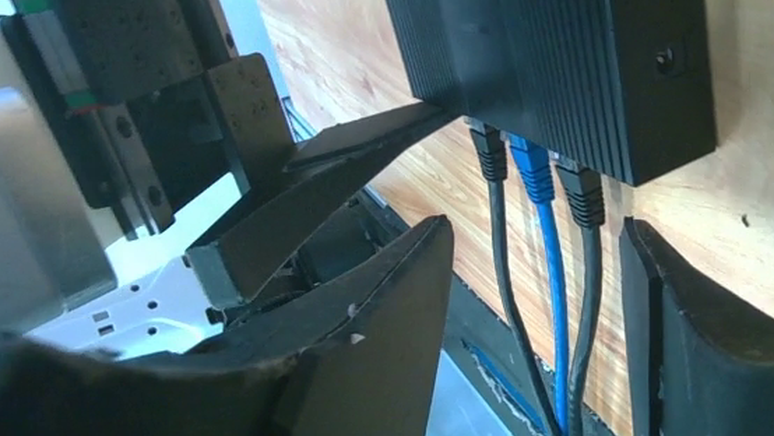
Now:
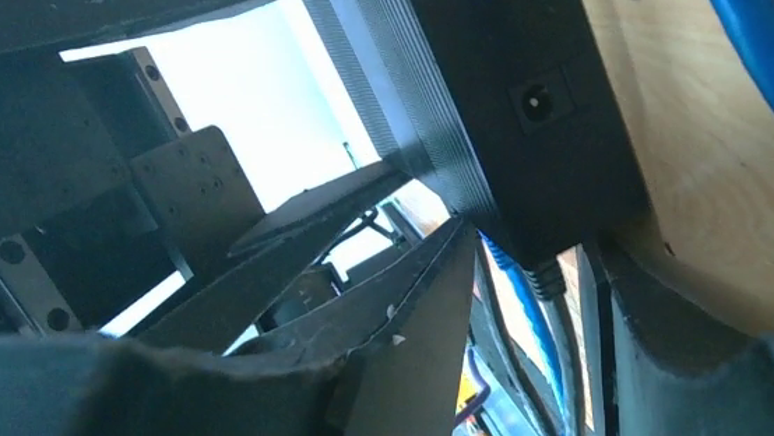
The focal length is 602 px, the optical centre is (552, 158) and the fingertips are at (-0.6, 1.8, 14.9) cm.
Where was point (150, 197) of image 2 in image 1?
[219, 108]
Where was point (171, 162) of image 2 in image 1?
[233, 80]
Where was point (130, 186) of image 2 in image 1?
[203, 93]
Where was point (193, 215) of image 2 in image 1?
[249, 133]
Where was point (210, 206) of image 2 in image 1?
[259, 127]
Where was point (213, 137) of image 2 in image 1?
[259, 63]
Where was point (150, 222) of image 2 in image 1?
[216, 132]
